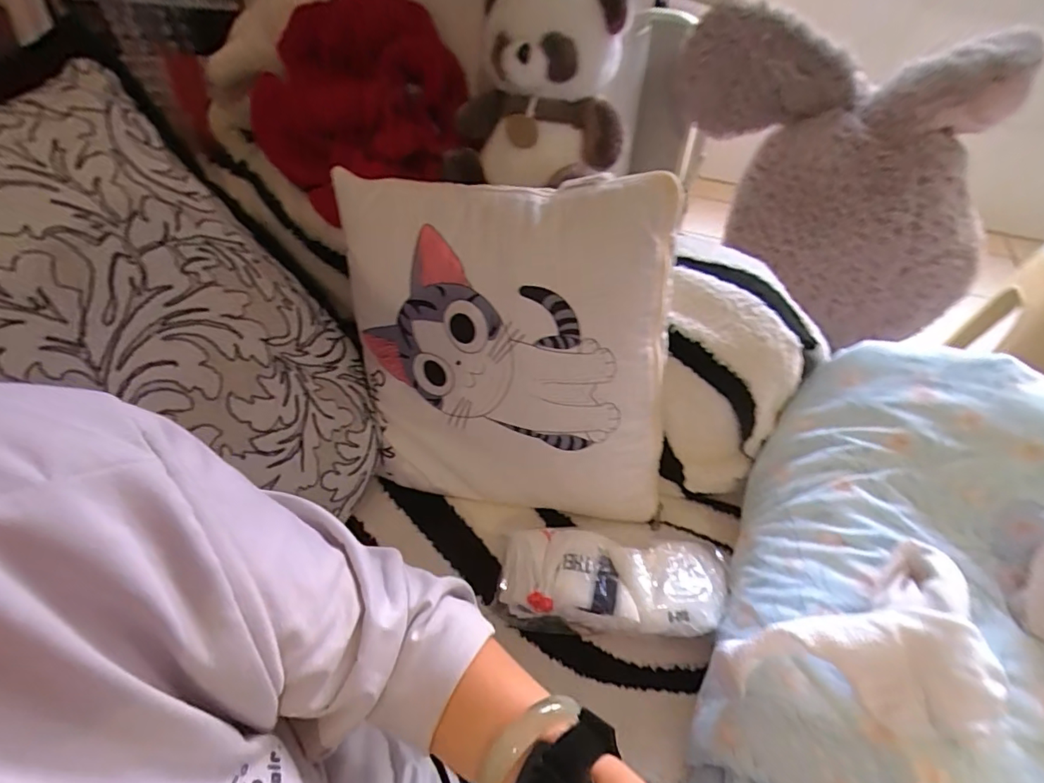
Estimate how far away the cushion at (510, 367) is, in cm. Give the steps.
Opposite edges: (512, 186), (514, 506)
Real size ≈ 32.9 cm
Size in pixels = sqrt((514 - 512)^2 + (506 - 186)^2) = 320 px
Focal length ≈ 510 px
Depth = focal length * real size / size in pixels = 510 * 32.9 / 320 = 52.4 cm
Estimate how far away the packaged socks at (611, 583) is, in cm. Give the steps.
Opposite edges: (500, 572), (726, 596)
Real size ≈ 21.5 cm
Size in pixels = sqrt((726 - 500)^2 + (596 - 572)^2) = 227 px
Depth = focal length * real size / size in pixels = 510 * 21.5 / 227 = 48.3 cm
